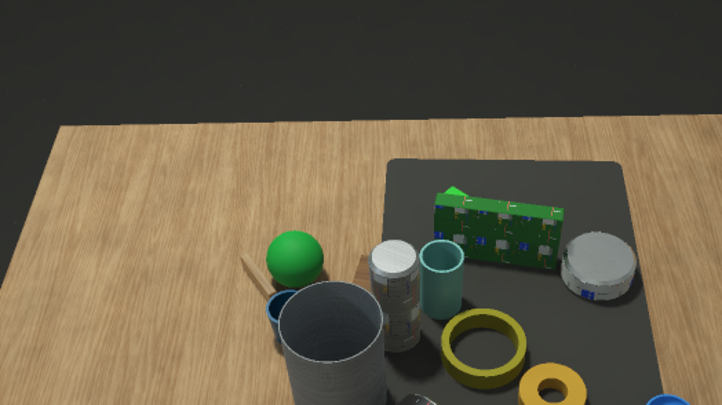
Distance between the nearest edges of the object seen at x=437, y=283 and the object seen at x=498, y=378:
1.6cm
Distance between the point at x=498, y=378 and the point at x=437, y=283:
12.3cm
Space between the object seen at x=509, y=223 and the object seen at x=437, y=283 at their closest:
5.1cm
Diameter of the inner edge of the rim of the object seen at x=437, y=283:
4.4cm
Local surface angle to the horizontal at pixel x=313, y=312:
90°
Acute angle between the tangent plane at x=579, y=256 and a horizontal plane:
0°
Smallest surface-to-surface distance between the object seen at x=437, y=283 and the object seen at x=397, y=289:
1.8cm
